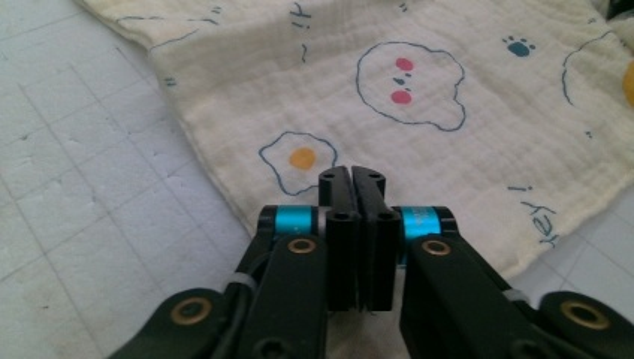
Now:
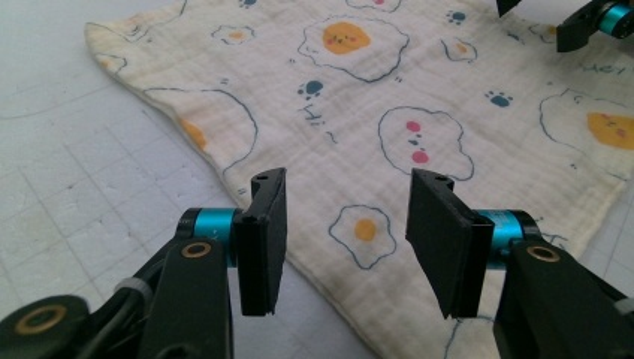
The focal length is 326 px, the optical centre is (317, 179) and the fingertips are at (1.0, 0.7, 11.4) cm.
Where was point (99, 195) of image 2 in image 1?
[59, 149]
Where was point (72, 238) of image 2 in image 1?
[24, 201]
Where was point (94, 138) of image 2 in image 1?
[57, 78]
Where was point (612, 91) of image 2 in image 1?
out of view
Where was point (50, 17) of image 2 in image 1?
out of view
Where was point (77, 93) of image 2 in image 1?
[36, 22]
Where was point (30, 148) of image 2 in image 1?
out of view
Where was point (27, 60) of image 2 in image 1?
out of view
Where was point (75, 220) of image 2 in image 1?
[29, 179]
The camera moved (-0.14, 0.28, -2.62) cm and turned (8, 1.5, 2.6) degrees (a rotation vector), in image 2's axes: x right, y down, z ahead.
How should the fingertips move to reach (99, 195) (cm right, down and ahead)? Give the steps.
Match in image 1: (59, 149)
Lens distortion: small
Corrected for the turn = (59, 149) rotated by (-8, -1.5, -2.6) degrees = (45, 207)
Parallax in x = 45 - 99 = -54 px
Pixels from centre = 45 - 317 = -272 px
Depth = (focal length * move right - pixels from centre * move ahead) / parallax = (326 * (-0.14) - (-272) * (-2.62)) / (-54) = (-45.64 - 712.64) / (-54) = -758.28 / (-54) = 14.0 cm
Right of the camera = (x - centre x) * depth / focal length = (99 - 317) * 14.0 / 326 = -9.4 cm
Down from the camera = (y - centre y) * depth / focal length = (195 - 179) * 14.0 / 326 = 0.7 cm
From the fingertips = (right, down, depth) - fingertips = (-9.4, 0.7, 14.0) - (1.0, 0.7, 11.4) = (-10.4, 0.0, 2.6) cm
Between the fingers? no
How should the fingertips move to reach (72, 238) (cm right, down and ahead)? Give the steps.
Match in image 1: (24, 201)
Lens distortion: small
Corrected for the turn = (24, 201) rotated by (-8, -1.5, -2.6) degrees = (4, 263)
Parallax in x = 4 - 72 = -68 px
Pixels from centre = 4 - 317 = -313 px
Depth = (focal length * move right - pixels from centre * move ahead) / parallax = (326 * (-0.14) - (-313) * (-2.62)) / (-68) = (-45.64 - 820.06) / (-68) = -865.7 / (-68) = 12.7 cm
Right of the camera ≈ -9.7 cm
Down from the camera ≈ 2.3 cm
From the fingertips = (right, down, depth) - fingertips = (-9.7, 2.3, 12.7) - (1.0, 0.7, 11.4) = (-10.7, 1.6, 1.3) cm
Between the fingers? no
